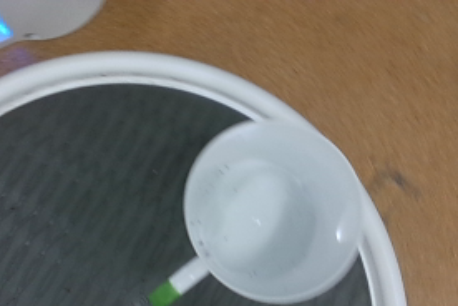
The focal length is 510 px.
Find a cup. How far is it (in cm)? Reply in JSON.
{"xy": [272, 203], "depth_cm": 27.5}
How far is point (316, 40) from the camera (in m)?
0.492
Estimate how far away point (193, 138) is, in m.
0.291
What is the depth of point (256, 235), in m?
0.273
